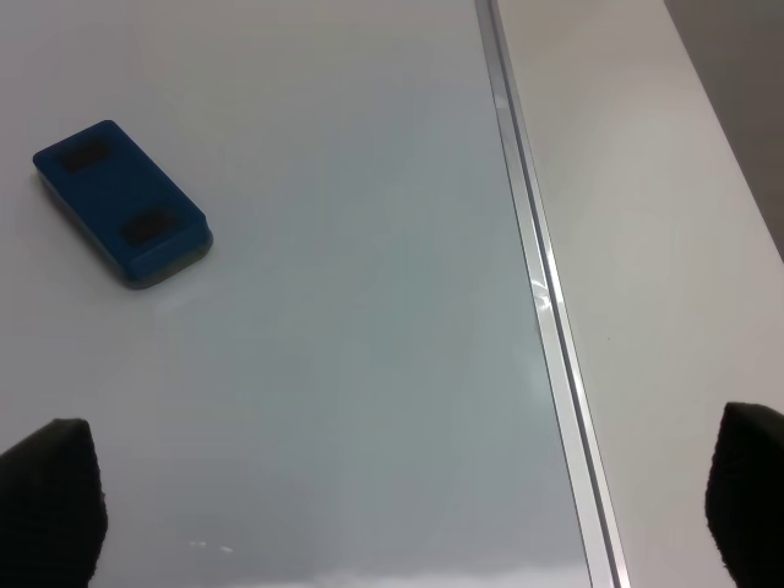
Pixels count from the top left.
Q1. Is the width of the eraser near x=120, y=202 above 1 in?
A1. yes

